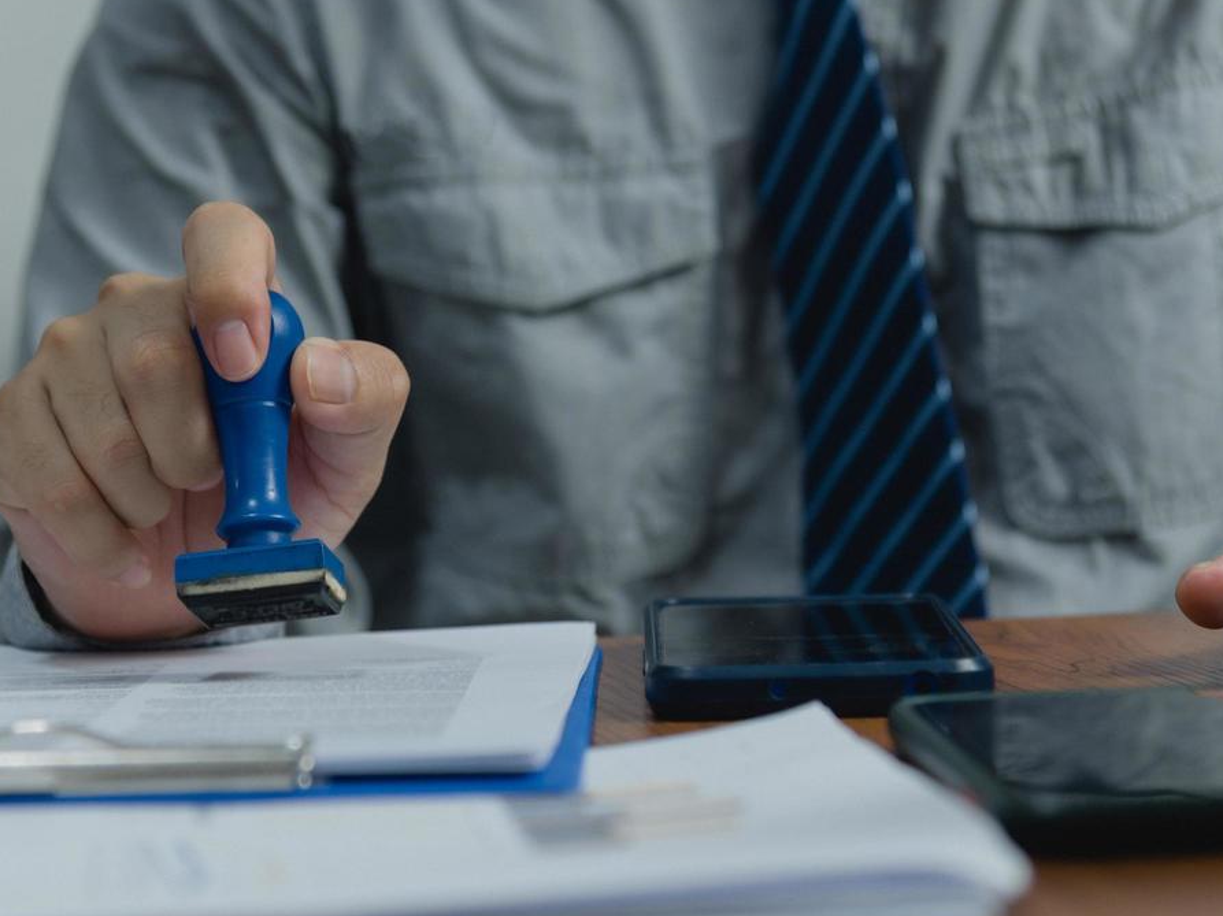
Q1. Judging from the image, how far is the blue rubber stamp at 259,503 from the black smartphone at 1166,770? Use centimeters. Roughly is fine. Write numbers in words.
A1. twenty-five centimetres

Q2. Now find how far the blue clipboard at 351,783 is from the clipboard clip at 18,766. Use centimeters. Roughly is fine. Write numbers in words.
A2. seven centimetres

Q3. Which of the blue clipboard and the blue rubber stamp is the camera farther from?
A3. the blue rubber stamp

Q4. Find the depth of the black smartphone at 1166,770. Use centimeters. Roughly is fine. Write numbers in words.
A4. fifty-six centimetres

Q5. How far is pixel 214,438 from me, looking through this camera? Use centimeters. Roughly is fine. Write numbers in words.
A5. seventy-two centimetres

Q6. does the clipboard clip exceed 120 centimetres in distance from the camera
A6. nope

